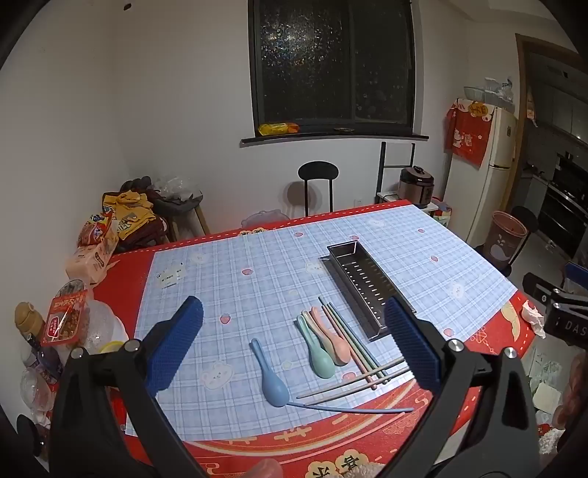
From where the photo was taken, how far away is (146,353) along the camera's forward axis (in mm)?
63

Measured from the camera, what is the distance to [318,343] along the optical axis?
412 mm

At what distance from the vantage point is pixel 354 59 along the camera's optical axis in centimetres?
125.7

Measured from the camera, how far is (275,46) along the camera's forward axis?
1081 mm

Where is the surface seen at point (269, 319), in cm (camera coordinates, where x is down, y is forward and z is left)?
(18.3, 47.0, 5.3)

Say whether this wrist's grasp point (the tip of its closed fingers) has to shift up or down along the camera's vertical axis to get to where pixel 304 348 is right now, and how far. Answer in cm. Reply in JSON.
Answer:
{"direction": "down", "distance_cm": 18.7}

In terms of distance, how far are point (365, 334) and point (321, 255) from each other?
0.28m

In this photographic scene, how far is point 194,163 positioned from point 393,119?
63.47 inches

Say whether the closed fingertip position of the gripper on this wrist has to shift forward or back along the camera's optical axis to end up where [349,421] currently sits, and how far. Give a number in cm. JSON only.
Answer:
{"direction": "forward", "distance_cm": 14.2}

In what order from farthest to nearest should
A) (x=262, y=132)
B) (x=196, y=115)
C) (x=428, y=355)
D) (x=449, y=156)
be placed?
(x=449, y=156) → (x=262, y=132) → (x=196, y=115) → (x=428, y=355)

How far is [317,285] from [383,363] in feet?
0.84

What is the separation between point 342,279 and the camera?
0.56 metres

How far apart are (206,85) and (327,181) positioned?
1.04 metres

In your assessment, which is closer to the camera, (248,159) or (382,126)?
(248,159)

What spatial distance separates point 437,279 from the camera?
52.9 centimetres

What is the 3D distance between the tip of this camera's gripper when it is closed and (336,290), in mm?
429

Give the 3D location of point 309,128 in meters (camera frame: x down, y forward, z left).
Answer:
(-0.729, 1.419, -0.105)

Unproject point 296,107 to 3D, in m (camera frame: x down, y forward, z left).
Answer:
(-0.863, 1.360, -0.013)

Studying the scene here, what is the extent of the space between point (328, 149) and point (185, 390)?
152.8 cm

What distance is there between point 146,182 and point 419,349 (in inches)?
53.78

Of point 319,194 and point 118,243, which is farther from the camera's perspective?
point 319,194

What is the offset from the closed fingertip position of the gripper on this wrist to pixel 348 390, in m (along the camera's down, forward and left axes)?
(0.235, 0.188, -0.096)

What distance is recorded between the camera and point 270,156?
1.39 m

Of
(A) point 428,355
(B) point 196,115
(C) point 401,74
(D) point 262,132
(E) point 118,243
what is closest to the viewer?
(A) point 428,355

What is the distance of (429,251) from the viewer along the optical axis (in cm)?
63.5

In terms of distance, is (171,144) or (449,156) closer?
(171,144)

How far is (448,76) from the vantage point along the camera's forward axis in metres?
1.31
